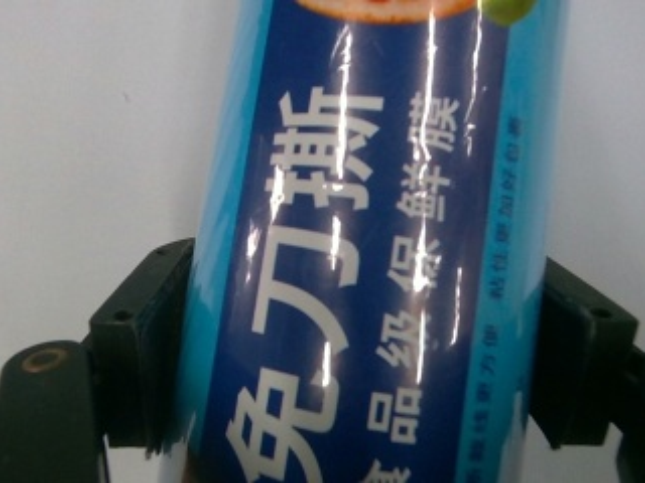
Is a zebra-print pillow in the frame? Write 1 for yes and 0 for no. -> 0
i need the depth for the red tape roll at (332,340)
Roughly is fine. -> Not in the image.
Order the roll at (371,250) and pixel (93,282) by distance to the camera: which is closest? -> The roll at (371,250).
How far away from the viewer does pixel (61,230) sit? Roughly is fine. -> Approximately 12cm.
